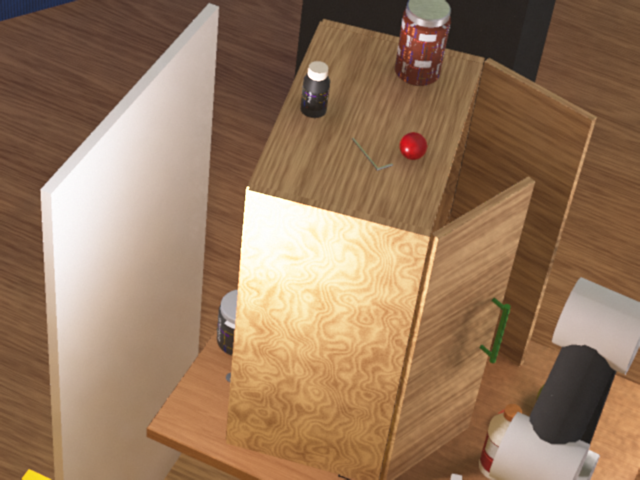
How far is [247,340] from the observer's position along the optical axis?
252.5 cm

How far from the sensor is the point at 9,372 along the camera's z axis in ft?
12.449

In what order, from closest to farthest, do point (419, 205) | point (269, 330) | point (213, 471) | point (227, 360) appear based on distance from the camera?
1. point (419, 205)
2. point (269, 330)
3. point (227, 360)
4. point (213, 471)

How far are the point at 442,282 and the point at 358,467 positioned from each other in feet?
1.580

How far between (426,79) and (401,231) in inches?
13.04

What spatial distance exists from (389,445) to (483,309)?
0.298 m

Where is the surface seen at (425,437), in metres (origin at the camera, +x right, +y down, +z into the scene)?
(0.185, 0.346, 2.695)

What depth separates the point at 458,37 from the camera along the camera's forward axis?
392.0 centimetres

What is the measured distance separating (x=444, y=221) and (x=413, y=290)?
0.401 metres

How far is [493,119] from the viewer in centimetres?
261.3

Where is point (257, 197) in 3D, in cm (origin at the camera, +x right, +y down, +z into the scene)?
(-9.3, -6.3, 229.2)

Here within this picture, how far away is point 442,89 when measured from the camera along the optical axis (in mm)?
2493

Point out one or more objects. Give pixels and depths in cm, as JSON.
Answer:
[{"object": "bottle", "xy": [315, 90], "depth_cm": 237.4}, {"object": "ball", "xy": [413, 146], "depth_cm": 233.8}]

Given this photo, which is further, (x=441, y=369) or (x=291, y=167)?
(x=441, y=369)

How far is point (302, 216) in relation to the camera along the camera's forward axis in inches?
90.34

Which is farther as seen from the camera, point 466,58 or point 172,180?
point 172,180

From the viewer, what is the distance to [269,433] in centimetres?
268.3

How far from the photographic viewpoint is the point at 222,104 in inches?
179.66
